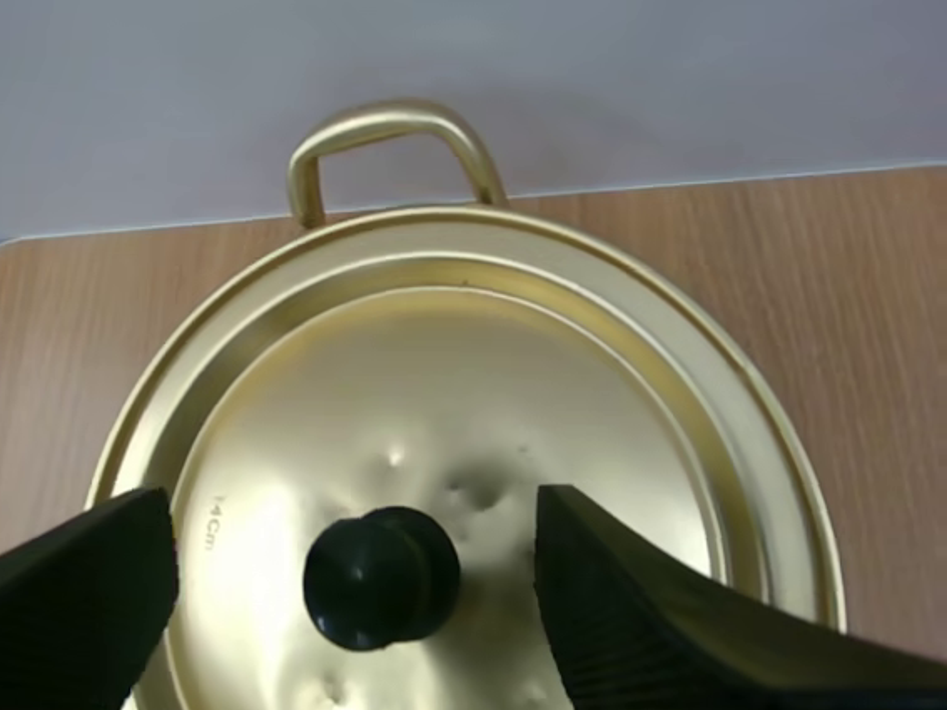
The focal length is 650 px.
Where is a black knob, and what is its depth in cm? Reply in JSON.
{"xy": [378, 578], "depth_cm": 11.6}
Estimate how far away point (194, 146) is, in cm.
21.2
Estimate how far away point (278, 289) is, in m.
0.168
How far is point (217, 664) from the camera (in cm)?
15.3
